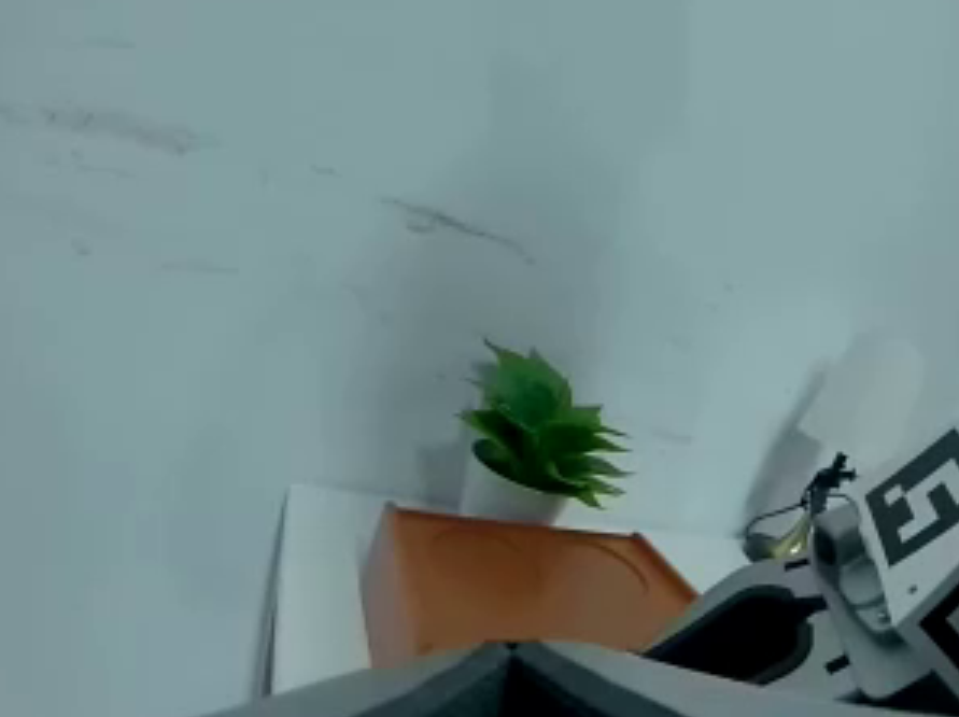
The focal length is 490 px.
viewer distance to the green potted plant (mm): 419
